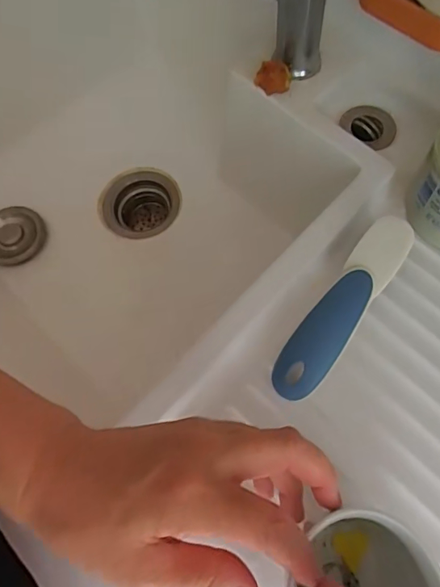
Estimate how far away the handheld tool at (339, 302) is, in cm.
36.9
